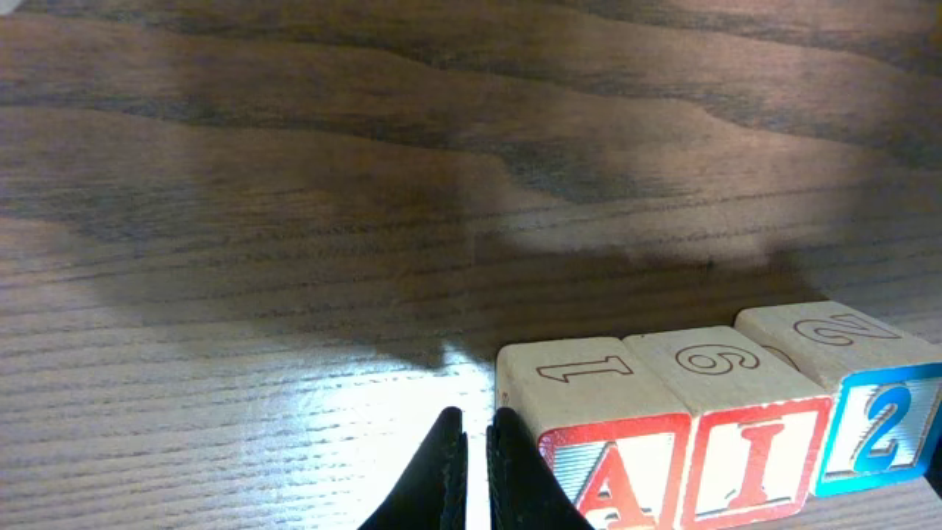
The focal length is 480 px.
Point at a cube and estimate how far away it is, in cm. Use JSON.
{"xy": [604, 414], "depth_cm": 8.5}
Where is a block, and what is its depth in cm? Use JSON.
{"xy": [875, 365], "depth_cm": 9.3}
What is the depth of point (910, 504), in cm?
15.5
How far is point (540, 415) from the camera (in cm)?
8.5
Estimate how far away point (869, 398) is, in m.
0.093
